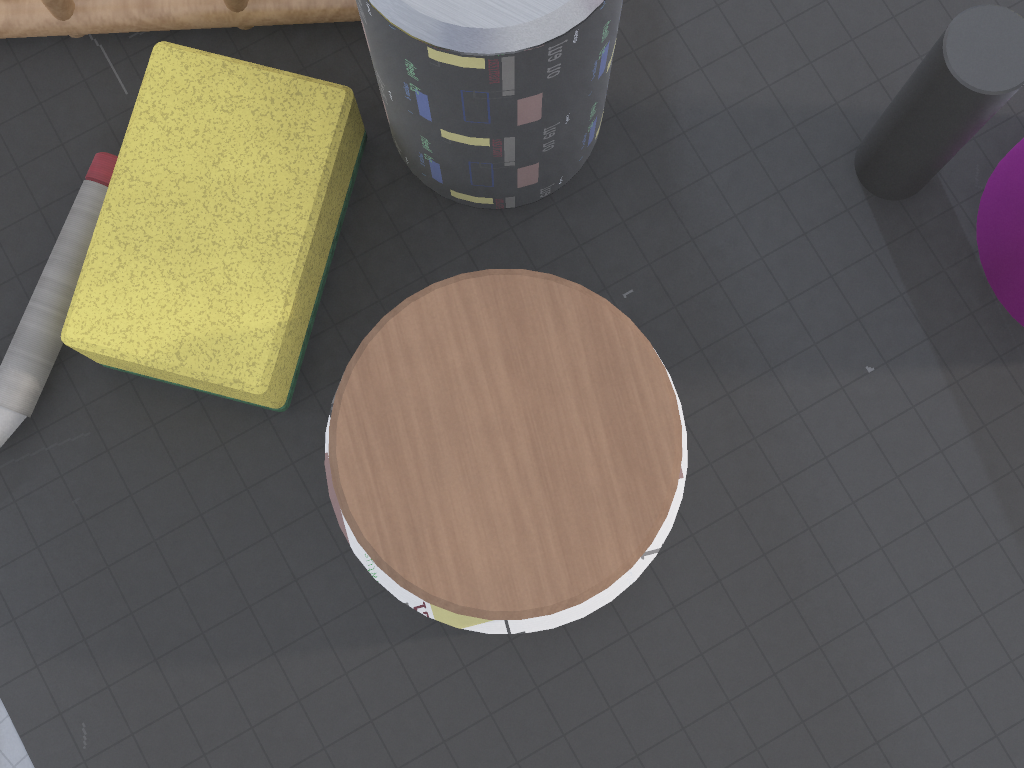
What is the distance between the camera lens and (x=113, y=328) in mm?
355

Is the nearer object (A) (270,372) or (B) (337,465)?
(B) (337,465)

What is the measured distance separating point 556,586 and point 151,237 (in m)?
0.157

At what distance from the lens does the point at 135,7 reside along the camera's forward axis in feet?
1.299

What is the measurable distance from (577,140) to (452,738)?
0.571 ft

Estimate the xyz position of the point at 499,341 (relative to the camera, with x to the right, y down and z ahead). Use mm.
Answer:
(-3, -10, 296)

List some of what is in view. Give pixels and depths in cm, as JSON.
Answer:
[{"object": "jar", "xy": [505, 451], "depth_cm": 29.2}]

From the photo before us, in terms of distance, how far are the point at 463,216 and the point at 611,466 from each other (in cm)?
13.3

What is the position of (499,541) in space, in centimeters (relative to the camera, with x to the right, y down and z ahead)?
(-0.3, 3.5, 28.9)

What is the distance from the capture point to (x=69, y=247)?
383 mm

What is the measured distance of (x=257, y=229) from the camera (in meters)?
0.360

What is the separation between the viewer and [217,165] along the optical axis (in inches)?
14.29

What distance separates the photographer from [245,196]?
36.1 centimetres

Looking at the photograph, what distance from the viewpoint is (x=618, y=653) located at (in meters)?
0.377

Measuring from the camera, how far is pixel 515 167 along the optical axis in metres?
0.358

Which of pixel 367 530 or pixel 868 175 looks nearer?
pixel 367 530

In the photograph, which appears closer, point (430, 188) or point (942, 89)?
point (942, 89)

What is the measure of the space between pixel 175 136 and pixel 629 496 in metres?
0.170
